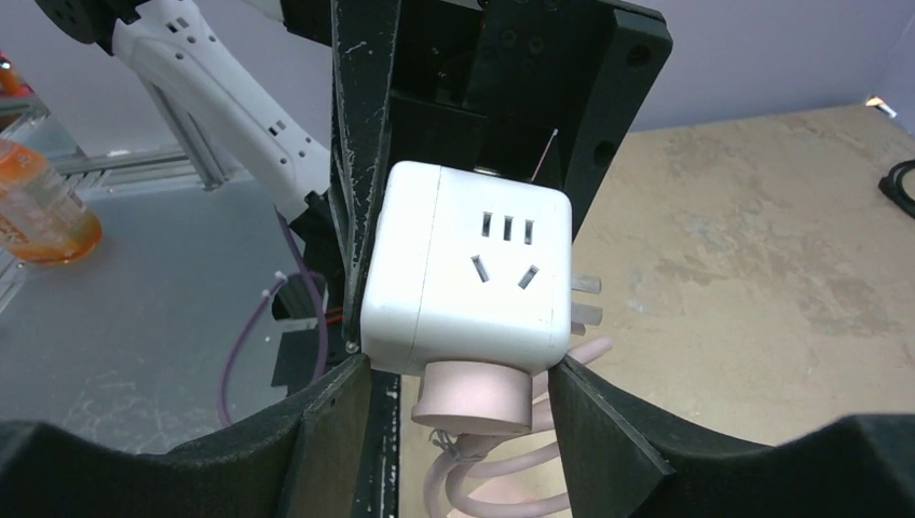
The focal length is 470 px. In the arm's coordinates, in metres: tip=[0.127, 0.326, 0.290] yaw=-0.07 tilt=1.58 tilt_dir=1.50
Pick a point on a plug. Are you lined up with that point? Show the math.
Plug: pixel (468, 286)
Where the gripper would land if it went straight down: (460, 348)
Offset right in the picture ~ 0.005 m
Offset up in the picture ~ -0.002 m
Picture right, in the arm's axes = (cos(yaw), sin(yaw)) = (cos(-0.07), sin(-0.07)) = (0.998, -0.070)
Picture up, in the arm's axes = (-sin(yaw), cos(yaw)) = (0.070, 0.998)
Move = offset right * picture right + offset up * picture up = 0.005 * (0.998, -0.070) + (-0.002) * (0.070, 0.998) = (0.005, -0.002) m
New position = tip + move = (0.127, 0.326) + (0.005, -0.002) = (0.132, 0.324) m
Length of the move = sqrt(0.005**2 + (-0.002)**2) = 0.005 m
Lined up (within 0.02 m)? 0.005 < 0.02, so yes
